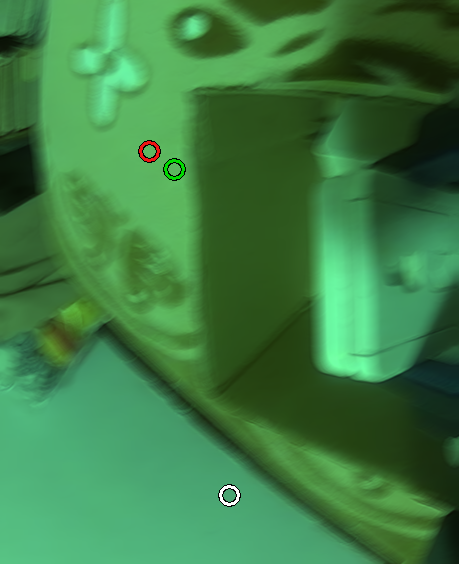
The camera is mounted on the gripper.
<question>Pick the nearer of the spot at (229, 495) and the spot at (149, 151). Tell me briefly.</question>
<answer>It looks like the spot at (149, 151) is nearer.</answer>
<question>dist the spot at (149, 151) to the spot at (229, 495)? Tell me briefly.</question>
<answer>40 inches or so.</answer>
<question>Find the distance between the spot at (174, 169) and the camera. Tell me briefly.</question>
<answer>Close to 12 inches.</answer>
